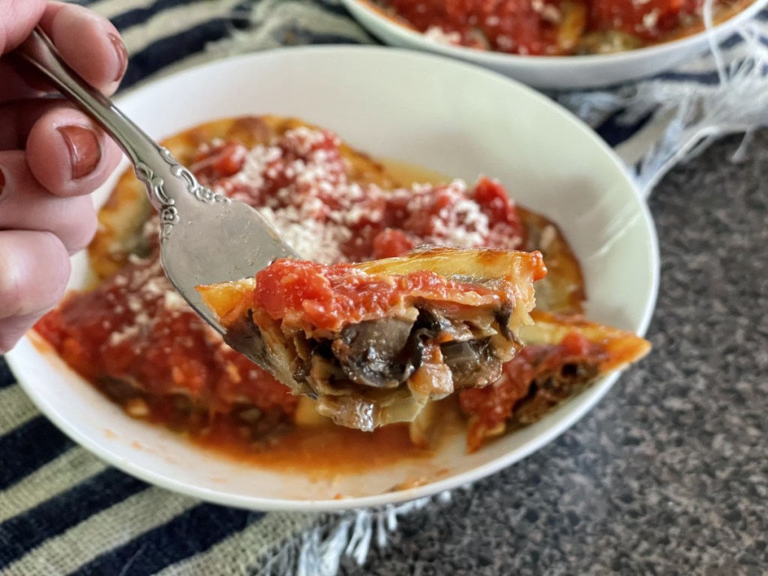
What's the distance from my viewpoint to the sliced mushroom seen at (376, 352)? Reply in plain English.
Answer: The depth is 242 millimetres.
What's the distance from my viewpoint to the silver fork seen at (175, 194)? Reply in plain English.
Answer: The depth is 282 millimetres.
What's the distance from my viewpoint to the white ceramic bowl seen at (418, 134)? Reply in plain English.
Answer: The depth is 397 millimetres.
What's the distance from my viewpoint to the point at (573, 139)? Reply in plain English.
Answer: The depth is 365 millimetres.
